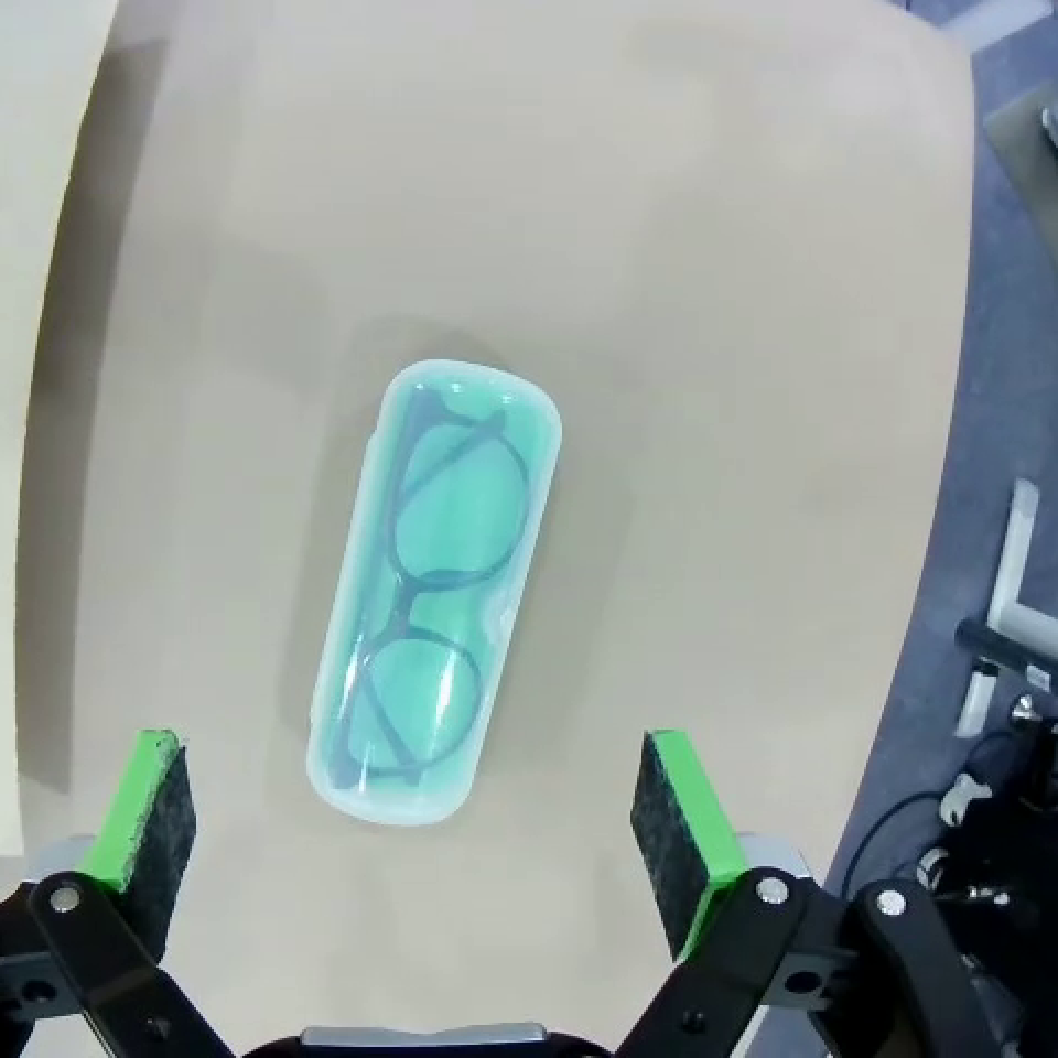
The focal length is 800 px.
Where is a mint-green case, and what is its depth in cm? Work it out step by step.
Location: (435, 596)
Opposite edges: (370, 821), (484, 365)
Apparent size = sqrt((484 - 370)^2 + (821 - 365)^2) = 470 px
Real size ≈ 16.2 cm
Distance = focal length * real size / apparent size = 800 * 16.2 / 470 = 27.6 cm
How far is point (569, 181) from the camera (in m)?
0.265
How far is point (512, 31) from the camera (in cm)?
25.3
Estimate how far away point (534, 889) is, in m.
0.314
